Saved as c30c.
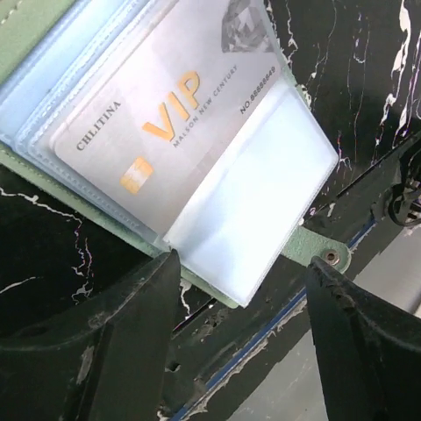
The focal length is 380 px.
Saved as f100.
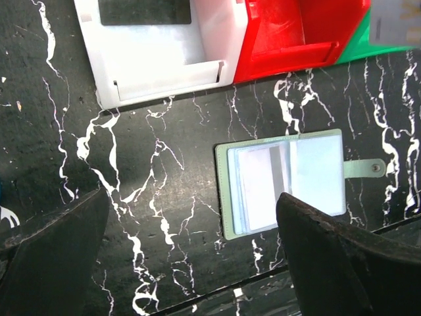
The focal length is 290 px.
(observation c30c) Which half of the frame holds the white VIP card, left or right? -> left
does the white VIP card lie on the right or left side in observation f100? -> right
